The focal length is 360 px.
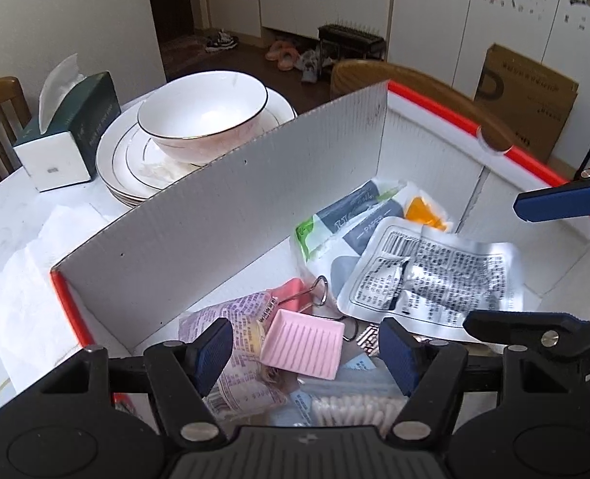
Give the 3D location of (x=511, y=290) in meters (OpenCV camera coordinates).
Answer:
(0.130, 0.031, 0.188)

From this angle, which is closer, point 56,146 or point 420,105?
point 420,105

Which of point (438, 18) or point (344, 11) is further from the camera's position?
point (344, 11)

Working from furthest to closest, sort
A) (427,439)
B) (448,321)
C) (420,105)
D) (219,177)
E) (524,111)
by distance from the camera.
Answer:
(524,111) > (420,105) > (219,177) > (448,321) > (427,439)

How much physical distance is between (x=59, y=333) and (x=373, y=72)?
502 mm

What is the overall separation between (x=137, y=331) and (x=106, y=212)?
0.157m

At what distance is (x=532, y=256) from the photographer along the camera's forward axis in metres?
0.243

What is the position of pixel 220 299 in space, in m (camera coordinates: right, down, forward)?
(-0.057, 0.045, 0.268)

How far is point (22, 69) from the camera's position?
0.730 metres

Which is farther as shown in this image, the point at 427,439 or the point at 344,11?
the point at 344,11

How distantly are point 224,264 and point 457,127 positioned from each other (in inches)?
7.95

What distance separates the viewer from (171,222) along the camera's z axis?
20.6 centimetres

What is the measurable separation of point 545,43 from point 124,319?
177.1 cm

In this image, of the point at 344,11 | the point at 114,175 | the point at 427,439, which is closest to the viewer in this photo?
the point at 427,439

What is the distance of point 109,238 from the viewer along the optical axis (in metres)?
0.178

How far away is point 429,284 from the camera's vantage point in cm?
19.5

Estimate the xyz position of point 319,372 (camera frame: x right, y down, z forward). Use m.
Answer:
(0.013, 0.071, 0.185)

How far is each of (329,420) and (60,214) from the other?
0.336 m

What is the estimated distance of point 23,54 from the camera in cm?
70.8

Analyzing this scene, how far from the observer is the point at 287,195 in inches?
10.60

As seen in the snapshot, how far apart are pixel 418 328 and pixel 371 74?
41.2cm

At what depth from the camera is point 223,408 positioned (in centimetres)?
17.7

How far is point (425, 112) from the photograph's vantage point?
25.6cm
